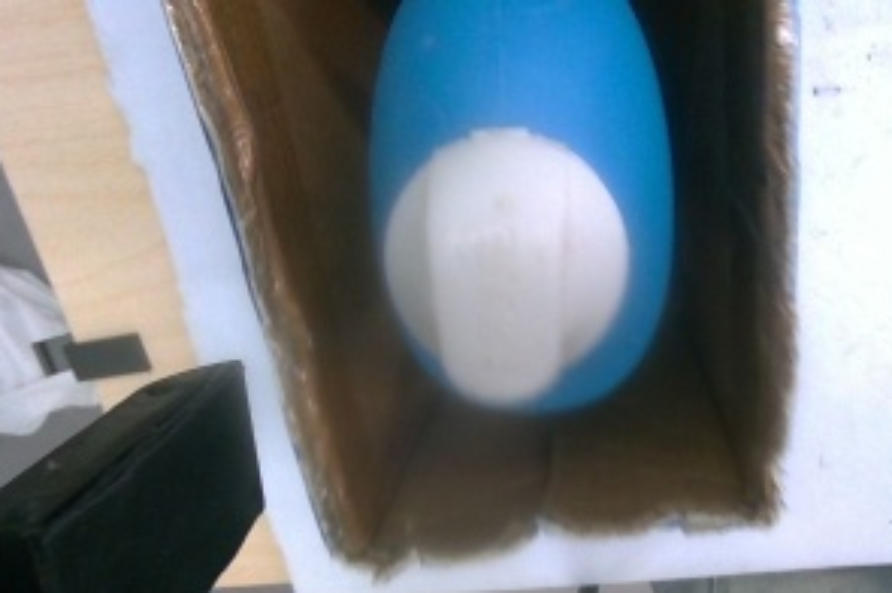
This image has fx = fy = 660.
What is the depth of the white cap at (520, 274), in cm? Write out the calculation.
Real size: about 4.0 cm
Edge pixels: (422, 167), (588, 347)
Size in pixels = sqrt((588 - 422)^2 + (347 - 167)^2) = 245 px
Distance from the camera = focal length * real size / size in pixels = 660 * 4.0 / 245 = 10.8 cm
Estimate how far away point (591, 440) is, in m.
0.152
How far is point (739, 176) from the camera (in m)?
0.119
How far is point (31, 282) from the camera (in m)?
1.026
